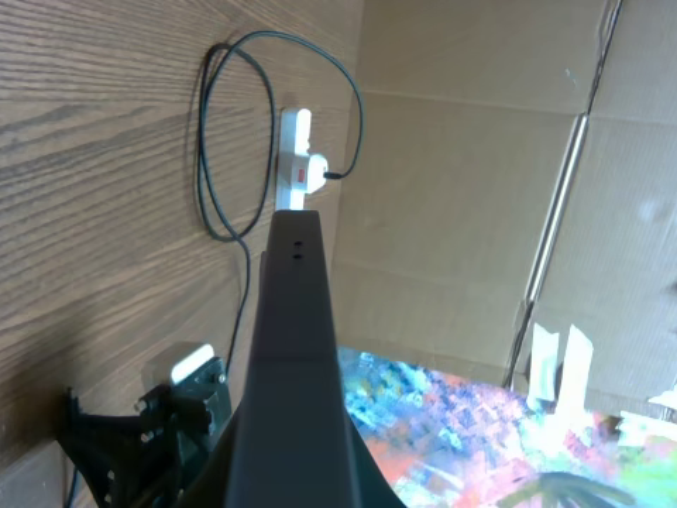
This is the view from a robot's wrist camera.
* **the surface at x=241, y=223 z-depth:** 54 centimeters
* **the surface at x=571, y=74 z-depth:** 86 centimeters
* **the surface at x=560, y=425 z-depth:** 105 centimeters
